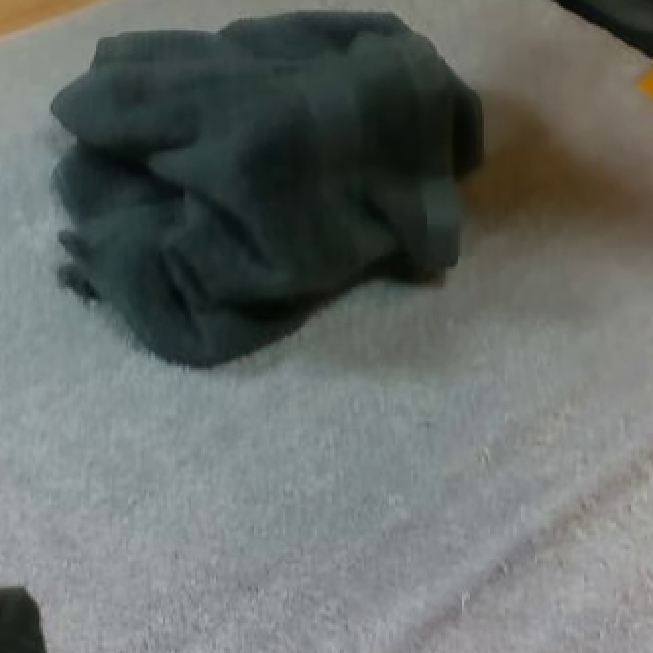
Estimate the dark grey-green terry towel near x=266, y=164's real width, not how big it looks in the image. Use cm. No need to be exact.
Best guess: 21cm.
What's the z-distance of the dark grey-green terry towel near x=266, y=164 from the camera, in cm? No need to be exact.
The camera is 54cm from the dark grey-green terry towel near x=266, y=164.
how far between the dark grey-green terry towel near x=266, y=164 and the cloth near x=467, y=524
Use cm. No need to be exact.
The distance is about 19cm.
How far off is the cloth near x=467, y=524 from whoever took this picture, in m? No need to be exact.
About 0.45m from the camera.
